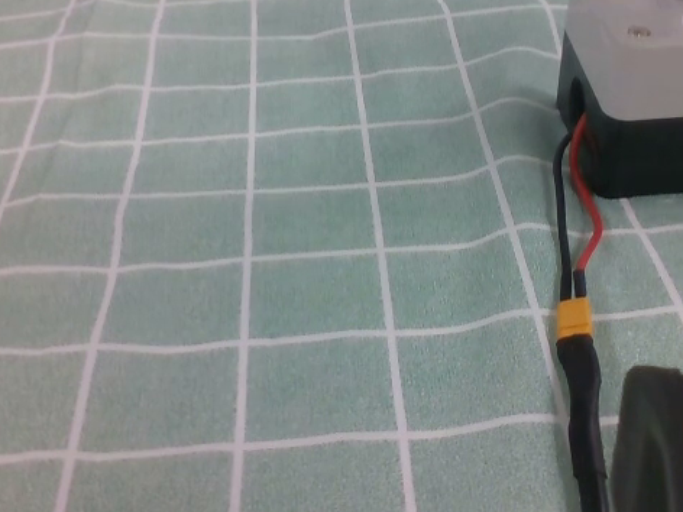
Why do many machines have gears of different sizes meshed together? Gears of different sizes change the speed and turning force passed from one shaft to another.
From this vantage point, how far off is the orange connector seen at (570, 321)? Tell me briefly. That's 27.9 cm.
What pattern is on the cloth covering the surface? It has a grid of white lines on a pale green background.
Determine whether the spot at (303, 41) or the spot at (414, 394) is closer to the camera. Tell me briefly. The spot at (414, 394) is closer to the camera.
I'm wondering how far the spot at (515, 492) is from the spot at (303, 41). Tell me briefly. They're about 28.5 cm apart.
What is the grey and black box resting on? The box is resting on the checked cloth.
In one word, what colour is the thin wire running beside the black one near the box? Red
